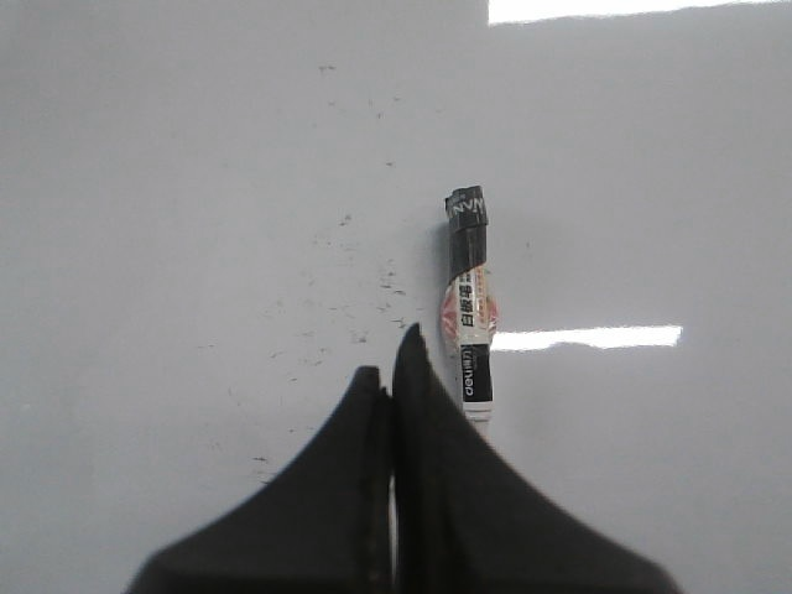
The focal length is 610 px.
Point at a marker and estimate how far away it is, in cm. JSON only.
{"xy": [468, 314], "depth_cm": 30.1}
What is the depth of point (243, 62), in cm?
35.6
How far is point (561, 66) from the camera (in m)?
0.347
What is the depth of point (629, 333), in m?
0.322
